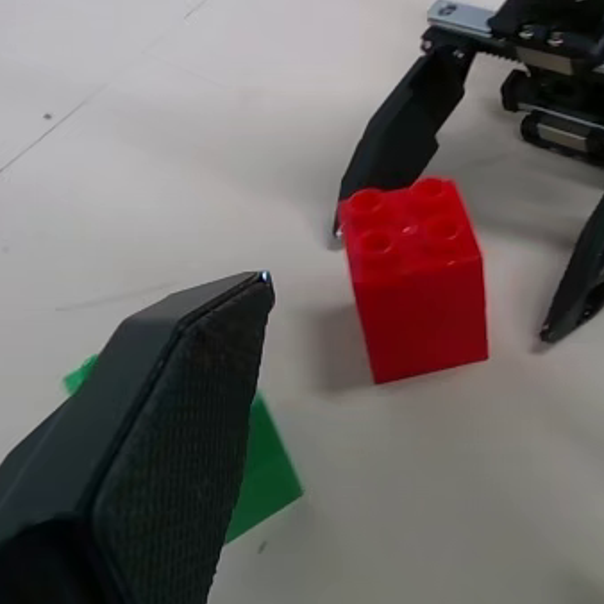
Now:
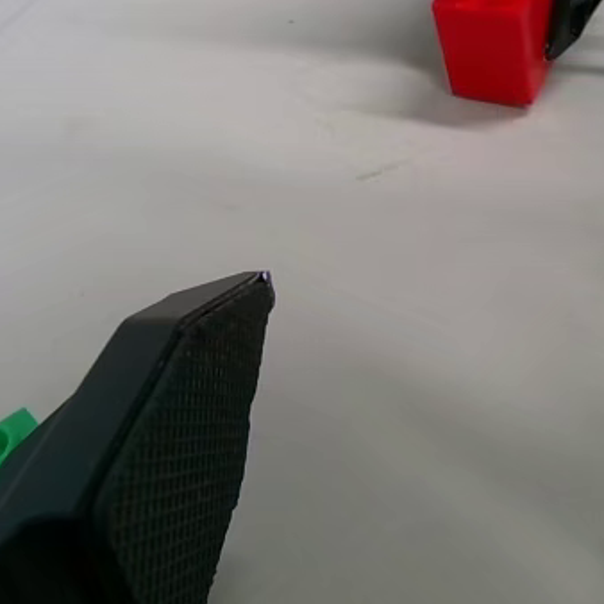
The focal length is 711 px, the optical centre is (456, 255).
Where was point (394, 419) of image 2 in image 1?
[484, 383]
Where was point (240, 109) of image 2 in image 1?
hidden
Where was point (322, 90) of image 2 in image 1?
hidden
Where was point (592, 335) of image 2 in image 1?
out of view
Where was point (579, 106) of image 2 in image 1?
out of view
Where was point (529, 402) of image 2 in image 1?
out of view
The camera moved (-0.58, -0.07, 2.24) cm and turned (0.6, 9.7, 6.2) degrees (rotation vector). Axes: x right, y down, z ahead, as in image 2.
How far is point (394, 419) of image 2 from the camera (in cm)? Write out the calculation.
Same point in image 1: (484, 383)
Lens distortion: small
Corrected for the turn = (484, 383) rotated by (-0.6, -9.7, -6.2) degrees = (378, 394)
Disparity in y = 394 − 419 = -25 px
Pixels from centre = 394 − 255 = 139 px
Depth = (focal length × move down − pixels from centre × move ahead) ÷ disparity = (711 × (-0.07) − 139 × 2.24) ÷ (-25) = (-49.77 − 311.36) ÷ (-25) = -361.13 ÷ (-25) = 14.4 cm
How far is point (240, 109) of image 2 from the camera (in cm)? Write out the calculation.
Same point in image 1: hidden, so can't triangulate
Depth by eye ≈ 24.8 cm
